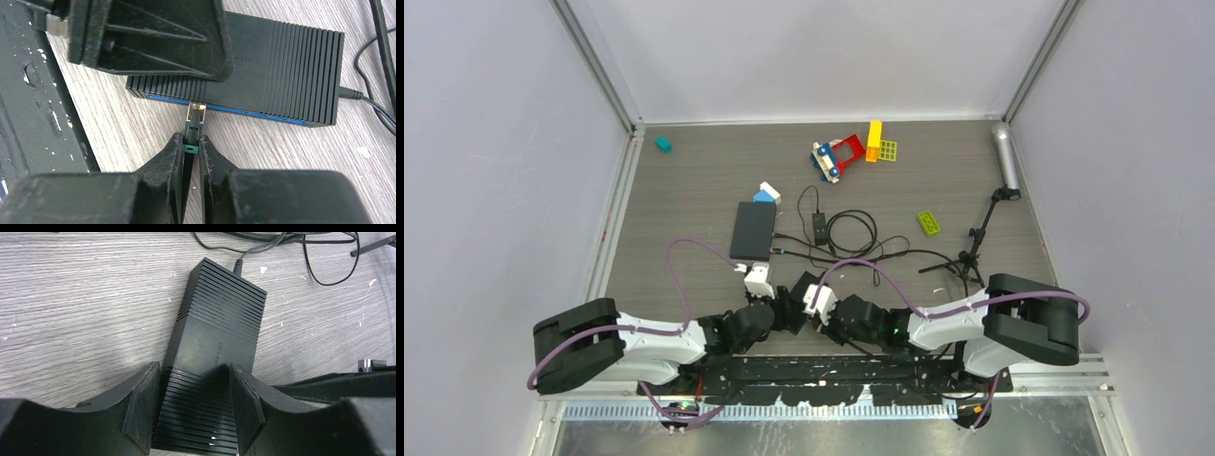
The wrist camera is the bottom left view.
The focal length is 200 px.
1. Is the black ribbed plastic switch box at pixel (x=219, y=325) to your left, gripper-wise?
no
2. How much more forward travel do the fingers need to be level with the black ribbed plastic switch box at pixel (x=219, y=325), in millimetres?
26
